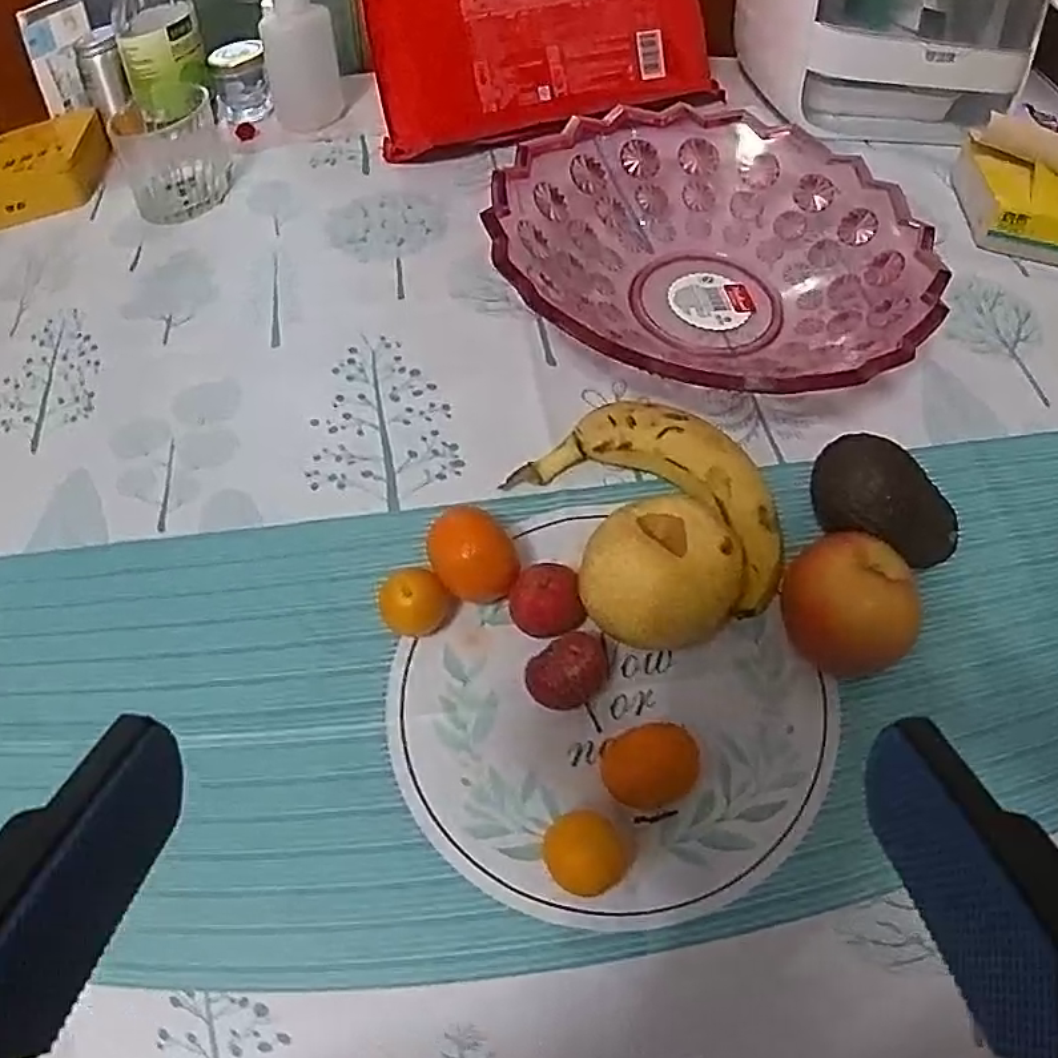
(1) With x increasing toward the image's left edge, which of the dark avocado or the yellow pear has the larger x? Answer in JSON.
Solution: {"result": "the yellow pear"}
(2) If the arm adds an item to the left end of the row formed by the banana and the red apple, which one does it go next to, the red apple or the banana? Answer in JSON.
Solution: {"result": "the banana"}
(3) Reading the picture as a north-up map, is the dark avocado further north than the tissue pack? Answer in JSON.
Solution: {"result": "no"}
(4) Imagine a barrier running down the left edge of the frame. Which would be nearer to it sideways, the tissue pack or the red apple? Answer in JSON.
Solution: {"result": "the red apple"}
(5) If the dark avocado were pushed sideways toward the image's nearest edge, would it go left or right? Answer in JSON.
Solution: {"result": "right"}
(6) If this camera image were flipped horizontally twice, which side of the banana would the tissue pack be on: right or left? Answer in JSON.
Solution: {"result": "right"}
